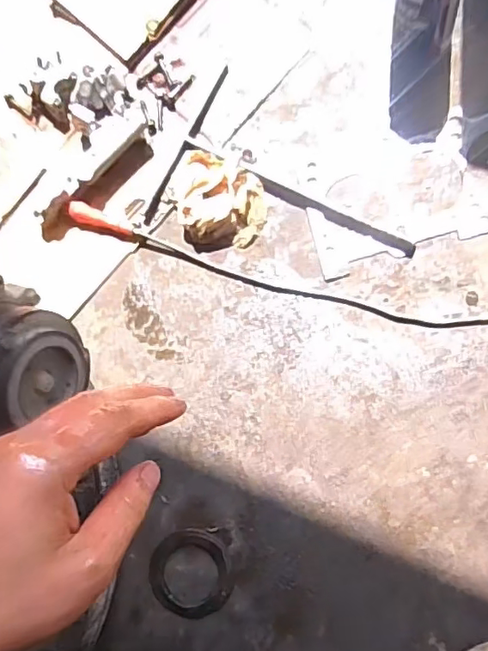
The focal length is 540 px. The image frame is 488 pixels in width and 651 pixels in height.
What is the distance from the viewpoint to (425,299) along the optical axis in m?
0.595

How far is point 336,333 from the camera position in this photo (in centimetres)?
60.6

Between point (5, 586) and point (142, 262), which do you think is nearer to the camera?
point (5, 586)

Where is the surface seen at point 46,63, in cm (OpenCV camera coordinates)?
(-23.2, -30.2, 71.4)

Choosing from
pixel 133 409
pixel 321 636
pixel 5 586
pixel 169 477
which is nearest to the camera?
pixel 5 586

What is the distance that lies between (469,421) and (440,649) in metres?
0.243

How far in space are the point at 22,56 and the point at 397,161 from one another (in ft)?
1.552

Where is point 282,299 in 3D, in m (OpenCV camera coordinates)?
(0.044, -0.026, 0.629)

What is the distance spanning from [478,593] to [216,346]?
1.280 feet

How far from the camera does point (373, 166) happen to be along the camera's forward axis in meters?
0.641

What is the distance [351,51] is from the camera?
26.48 inches

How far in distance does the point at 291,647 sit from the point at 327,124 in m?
0.590

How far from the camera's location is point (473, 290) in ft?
1.913

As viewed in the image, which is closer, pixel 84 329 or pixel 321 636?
pixel 321 636

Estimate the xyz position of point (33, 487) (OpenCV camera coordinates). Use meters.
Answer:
(-0.086, 0.067, 0.219)

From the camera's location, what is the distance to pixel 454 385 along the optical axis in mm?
567

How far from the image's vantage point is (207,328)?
0.643 metres

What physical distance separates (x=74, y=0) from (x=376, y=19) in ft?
1.220

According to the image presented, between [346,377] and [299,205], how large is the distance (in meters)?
0.203

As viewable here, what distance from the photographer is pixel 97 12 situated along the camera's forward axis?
29.41 inches

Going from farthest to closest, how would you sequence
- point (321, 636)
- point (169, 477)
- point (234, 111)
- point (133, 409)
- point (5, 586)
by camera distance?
point (234, 111)
point (169, 477)
point (321, 636)
point (133, 409)
point (5, 586)

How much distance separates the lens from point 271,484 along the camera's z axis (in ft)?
1.923

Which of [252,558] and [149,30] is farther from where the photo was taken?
[149,30]
